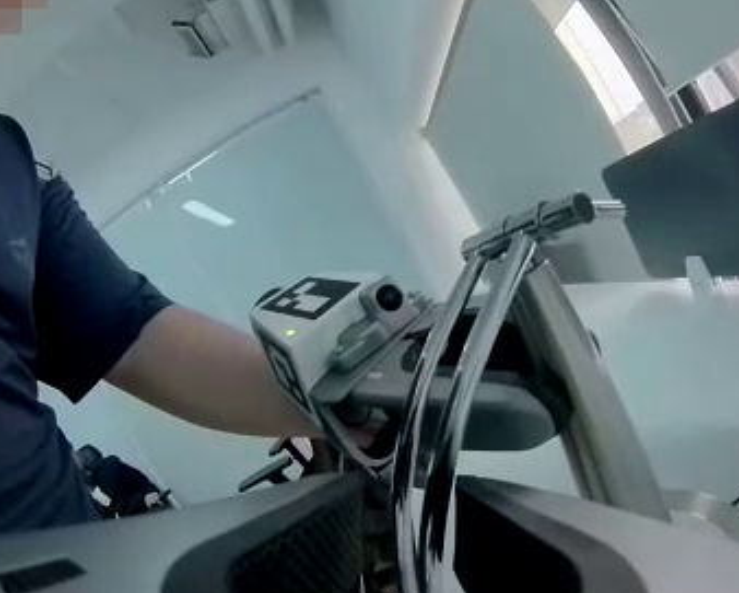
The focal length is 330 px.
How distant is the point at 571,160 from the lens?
840 millimetres

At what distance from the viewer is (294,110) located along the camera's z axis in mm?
2051

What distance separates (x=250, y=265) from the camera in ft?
6.767

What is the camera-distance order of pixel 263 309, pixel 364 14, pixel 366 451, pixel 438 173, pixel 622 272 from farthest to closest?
pixel 438 173
pixel 364 14
pixel 622 272
pixel 263 309
pixel 366 451

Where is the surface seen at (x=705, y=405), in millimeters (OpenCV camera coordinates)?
(340, 110, 224)

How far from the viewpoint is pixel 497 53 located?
89.3cm

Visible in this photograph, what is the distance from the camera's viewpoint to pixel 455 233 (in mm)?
2006

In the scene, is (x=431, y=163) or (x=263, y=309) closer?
(x=263, y=309)

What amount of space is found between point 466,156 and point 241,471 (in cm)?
244.6

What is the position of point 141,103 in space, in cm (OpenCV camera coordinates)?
(-174.2, -144.2, 208.7)

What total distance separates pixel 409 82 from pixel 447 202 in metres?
0.791

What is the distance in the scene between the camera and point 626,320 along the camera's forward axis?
0.490 metres

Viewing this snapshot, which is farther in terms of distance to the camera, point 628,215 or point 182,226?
point 182,226

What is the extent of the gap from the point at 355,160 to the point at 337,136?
20.5 centimetres

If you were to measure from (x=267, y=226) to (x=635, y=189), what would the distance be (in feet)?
6.431

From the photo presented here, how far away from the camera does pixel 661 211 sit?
0.425 meters

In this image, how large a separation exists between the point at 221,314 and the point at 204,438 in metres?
0.899

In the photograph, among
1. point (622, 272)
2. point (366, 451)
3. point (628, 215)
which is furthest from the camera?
point (622, 272)

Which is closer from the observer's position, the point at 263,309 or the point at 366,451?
the point at 366,451

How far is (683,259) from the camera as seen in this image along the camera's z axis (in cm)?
41.8

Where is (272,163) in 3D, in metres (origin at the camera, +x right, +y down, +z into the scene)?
(-0.638, -0.860, 2.060)

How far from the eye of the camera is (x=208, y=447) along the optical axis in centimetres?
211.1

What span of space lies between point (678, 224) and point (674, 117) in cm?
32.0
